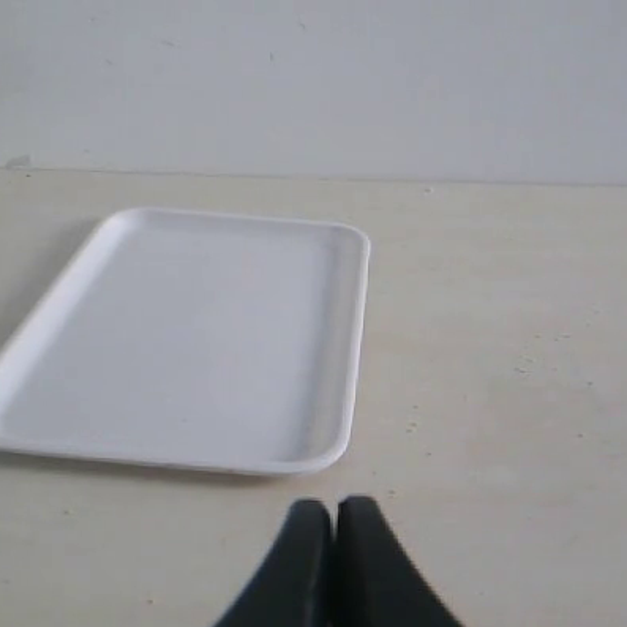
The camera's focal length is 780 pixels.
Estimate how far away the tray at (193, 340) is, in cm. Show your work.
Actual span: about 19.7 cm
Edge pixels: (22, 325), (357, 354)
Span in pixels = sqrt((357 - 22)^2 + (354 - 325)^2) = 336 px
Distance from the camera = focal length * actual span / span in pixels = 780 * 19.7 / 336 = 45.7 cm
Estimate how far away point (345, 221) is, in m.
0.614
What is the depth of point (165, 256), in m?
0.547
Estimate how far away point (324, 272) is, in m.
0.544
